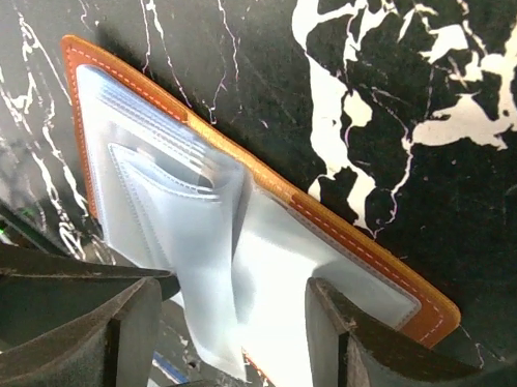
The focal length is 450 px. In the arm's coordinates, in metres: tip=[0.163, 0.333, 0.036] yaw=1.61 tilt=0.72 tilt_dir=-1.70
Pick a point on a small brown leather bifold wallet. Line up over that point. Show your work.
Small brown leather bifold wallet: at (205, 217)
Spot straight below the gripper: (261, 259)
Offset right in the picture ≈ -0.022 m
Offset up in the picture ≈ 0.010 m
Picture right, in the arm's axes = (cos(yaw), sin(yaw)) = (cos(1.61), sin(1.61)) = (-0.039, 0.999)
Picture up, in the arm's axes = (-sin(yaw), cos(yaw)) = (-0.999, -0.039)
Move = offset right × picture right + offset up × picture up = -0.022 × (-0.039, 0.999) + 0.010 × (-0.999, -0.039) = (-0.009, -0.022) m
Target = tip + move = (0.163, 0.333) + (-0.009, -0.022) = (0.154, 0.311) m
Distance to move = √((-0.009)² + (-0.022)²) = 0.024 m
Lined up to begin with (within 0.02 m)? 0.024 ≥ 0.02, so no
